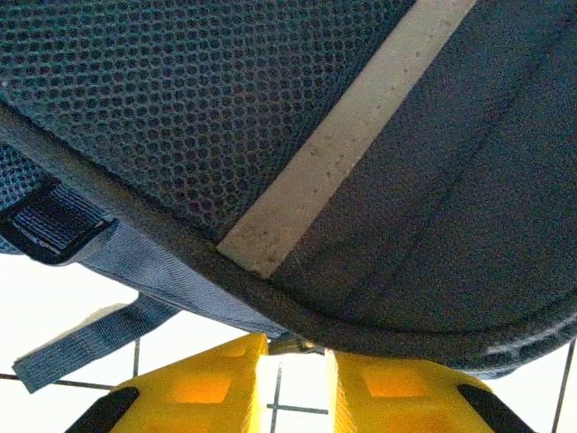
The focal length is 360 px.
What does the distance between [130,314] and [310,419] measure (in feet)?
0.48

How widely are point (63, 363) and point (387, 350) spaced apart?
0.844 ft

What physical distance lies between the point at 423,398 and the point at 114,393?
5.5 cm

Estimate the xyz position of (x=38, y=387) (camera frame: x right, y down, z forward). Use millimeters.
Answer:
(-175, 117, 247)

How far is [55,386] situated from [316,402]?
185 millimetres

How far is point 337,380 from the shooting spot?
0.07m

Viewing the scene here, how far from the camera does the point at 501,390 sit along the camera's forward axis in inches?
9.77

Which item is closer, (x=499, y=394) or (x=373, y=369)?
(x=373, y=369)

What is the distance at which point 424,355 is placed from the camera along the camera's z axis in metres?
0.07

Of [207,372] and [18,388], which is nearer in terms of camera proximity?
[207,372]

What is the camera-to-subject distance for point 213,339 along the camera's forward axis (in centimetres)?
24.4

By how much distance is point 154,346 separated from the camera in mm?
245

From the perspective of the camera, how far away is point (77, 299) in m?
0.24

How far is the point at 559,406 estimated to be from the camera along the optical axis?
9.84 inches

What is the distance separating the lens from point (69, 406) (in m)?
0.25

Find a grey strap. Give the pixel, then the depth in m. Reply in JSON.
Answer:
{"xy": [73, 353], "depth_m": 0.244}

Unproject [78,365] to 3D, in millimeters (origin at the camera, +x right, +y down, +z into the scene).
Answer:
(-145, 101, 244)
